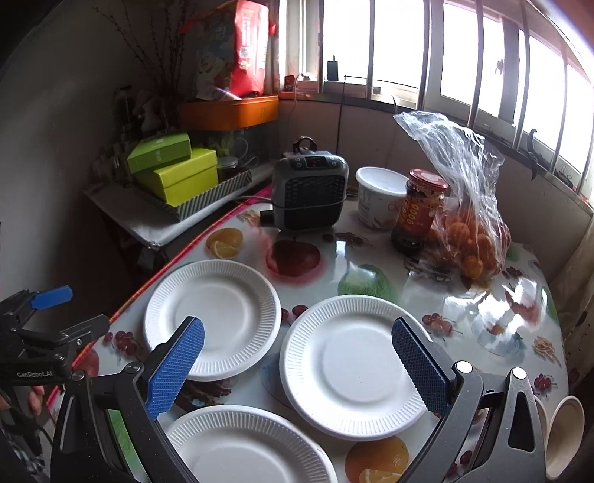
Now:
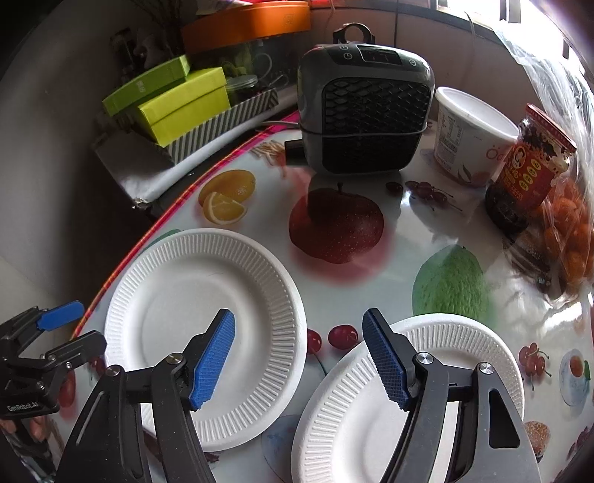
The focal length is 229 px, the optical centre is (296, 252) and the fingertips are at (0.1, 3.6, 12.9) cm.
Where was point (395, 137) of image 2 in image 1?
[326, 207]
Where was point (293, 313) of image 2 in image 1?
[273, 300]
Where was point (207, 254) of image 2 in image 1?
[219, 273]
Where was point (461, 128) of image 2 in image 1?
[369, 194]
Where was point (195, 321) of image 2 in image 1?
[214, 310]
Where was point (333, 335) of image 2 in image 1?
[295, 310]
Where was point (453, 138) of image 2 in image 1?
[366, 201]
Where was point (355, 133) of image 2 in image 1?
[302, 207]
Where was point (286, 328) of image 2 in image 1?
[270, 308]
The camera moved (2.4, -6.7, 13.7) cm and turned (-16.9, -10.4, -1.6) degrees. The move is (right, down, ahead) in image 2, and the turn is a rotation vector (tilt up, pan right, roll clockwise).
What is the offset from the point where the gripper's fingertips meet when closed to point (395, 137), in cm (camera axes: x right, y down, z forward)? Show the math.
In image 1: (326, 207)
Lens distortion: too large to triangulate
Depth ≈ 16.7 cm
Right of the camera ≈ 8.6 cm
Down from the camera ≈ -9.9 cm
From the fingertips = (right, down, depth) - fingertips = (8.6, -9.9, 16.7) - (0.1, 3.6, 12.9) = (8.5, -13.5, 3.8) cm
If I closed now, would that point be between the fingertips? no
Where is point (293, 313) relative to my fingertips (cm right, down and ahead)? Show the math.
In image 1: (273, 300)
Lens distortion: small
Corrected for the turn = (273, 300) rotated by (16.9, 10.4, 1.6) degrees = (315, 231)
Disparity in y = 231 - 313 = -82 px
Pixels from centre = 231 - 252 = -21 px
Depth = (focal length × move down - pixels from centre × move ahead) / disparity = (229 × (-6.7) - (-21) × 13.7) / (-82) = (-1534.3 - (-287.7)) / (-82) = -1246.6 / (-82) = 15.2 cm
Right of the camera = (x - centre x) × depth / focal length = (293 - 296) × 15.2 / 229 = -0.2 cm
Down from the camera = (y - centre y) × depth / focal length = (313 - 252) × 15.2 / 229 = 4.0 cm
From the fingertips = (right, down, depth) - fingertips = (-0.2, 4.0, 15.2) - (0.1, 3.6, 12.9) = (-0.3, 0.4, 2.3) cm
If I closed now, would that point be between the fingertips? no
